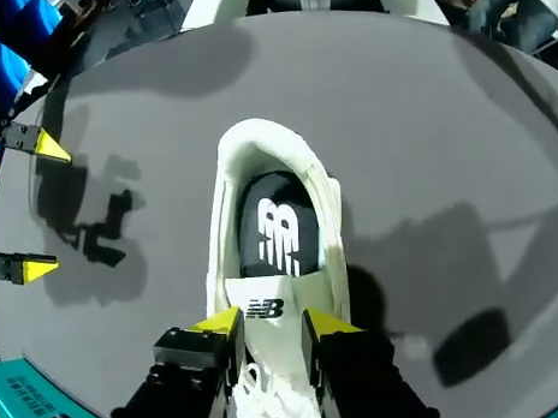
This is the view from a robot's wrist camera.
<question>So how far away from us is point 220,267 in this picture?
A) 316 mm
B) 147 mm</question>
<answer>B</answer>
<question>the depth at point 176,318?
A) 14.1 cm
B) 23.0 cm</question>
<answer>B</answer>
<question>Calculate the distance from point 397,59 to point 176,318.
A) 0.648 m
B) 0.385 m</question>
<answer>B</answer>
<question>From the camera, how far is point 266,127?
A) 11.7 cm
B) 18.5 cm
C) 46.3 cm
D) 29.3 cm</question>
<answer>A</answer>
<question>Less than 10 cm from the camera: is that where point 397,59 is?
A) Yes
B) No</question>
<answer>B</answer>
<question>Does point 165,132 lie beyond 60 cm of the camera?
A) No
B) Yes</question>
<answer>A</answer>
